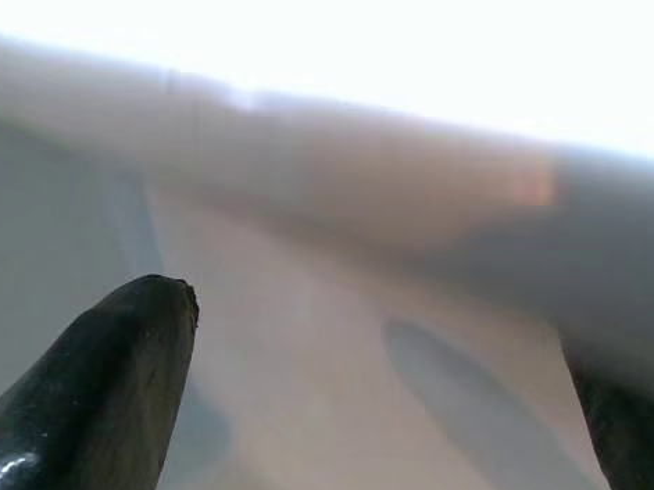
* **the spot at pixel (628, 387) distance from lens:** 6.9 cm
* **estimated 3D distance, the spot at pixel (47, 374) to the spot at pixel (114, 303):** 1.8 cm
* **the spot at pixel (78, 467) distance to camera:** 6.6 cm
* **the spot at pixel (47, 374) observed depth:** 6.4 cm
